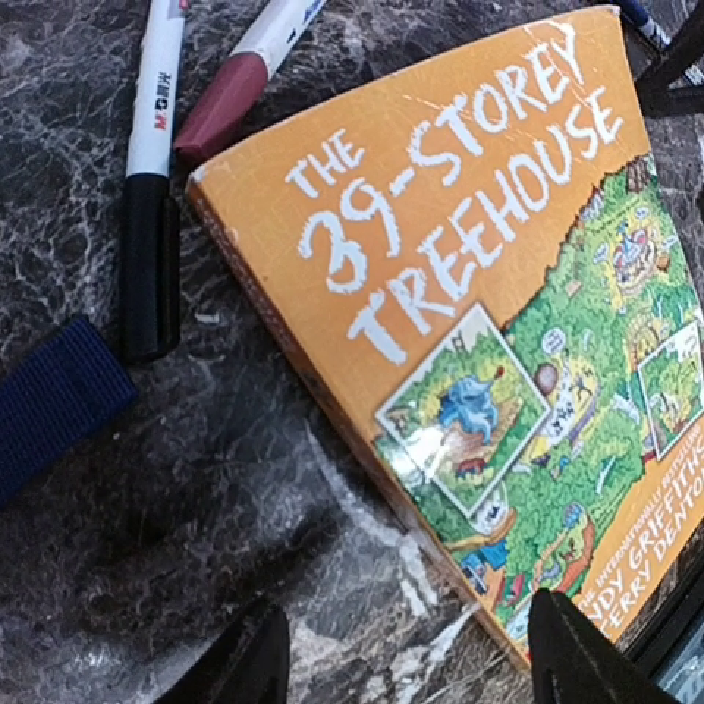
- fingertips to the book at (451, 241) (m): 0.08
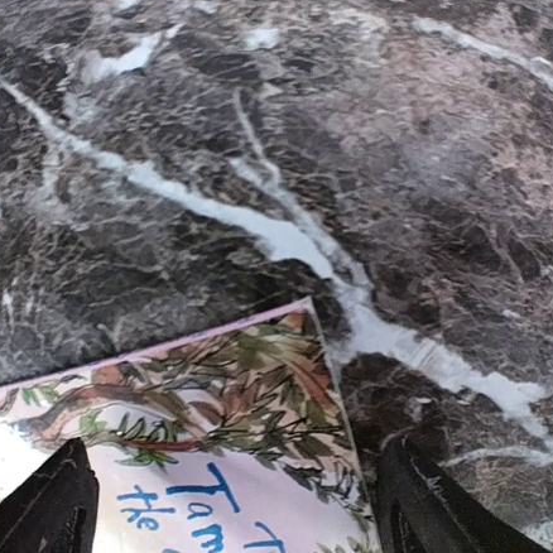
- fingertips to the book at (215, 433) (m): 0.01
